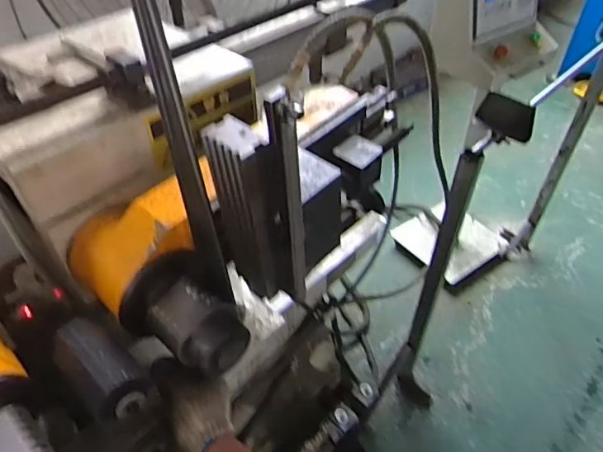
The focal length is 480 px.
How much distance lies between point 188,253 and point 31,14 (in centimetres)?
145.0

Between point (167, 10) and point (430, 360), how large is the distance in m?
1.56

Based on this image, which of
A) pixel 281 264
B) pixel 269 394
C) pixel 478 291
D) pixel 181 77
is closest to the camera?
pixel 281 264

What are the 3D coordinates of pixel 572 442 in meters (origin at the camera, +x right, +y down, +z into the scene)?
(0.902, 0.723, 1.601)

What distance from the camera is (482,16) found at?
4.995ft

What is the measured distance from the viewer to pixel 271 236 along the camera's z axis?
559mm

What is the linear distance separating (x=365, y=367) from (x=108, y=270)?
142.3 centimetres

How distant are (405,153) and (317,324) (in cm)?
114.6

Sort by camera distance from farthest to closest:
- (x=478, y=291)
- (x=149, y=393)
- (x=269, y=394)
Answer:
(x=478, y=291) > (x=269, y=394) > (x=149, y=393)

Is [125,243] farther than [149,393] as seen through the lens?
Yes

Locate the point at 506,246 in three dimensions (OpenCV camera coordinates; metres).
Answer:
(0.949, 0.094, 2.220)

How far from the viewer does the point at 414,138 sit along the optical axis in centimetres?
228.1

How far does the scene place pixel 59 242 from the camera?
619 millimetres

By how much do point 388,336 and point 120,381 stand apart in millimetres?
1547

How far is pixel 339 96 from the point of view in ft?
2.42

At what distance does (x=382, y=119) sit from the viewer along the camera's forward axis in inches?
32.21

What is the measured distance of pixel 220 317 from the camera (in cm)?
55.0

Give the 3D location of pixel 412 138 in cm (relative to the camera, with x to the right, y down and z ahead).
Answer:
(52.7, -41.8, 228.0)

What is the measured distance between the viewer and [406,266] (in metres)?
2.04

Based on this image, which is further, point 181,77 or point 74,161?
point 181,77

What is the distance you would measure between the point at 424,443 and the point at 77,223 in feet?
4.71

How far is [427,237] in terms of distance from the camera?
7.551ft

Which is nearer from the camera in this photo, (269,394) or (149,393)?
(149,393)
